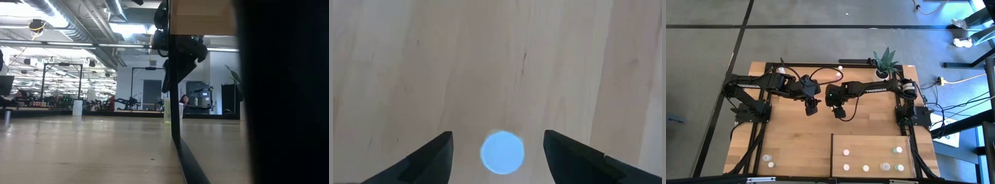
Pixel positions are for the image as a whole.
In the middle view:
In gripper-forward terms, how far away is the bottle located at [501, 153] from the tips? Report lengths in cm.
0.7 centimetres
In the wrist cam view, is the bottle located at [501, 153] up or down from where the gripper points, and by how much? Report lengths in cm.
1.3 centimetres down
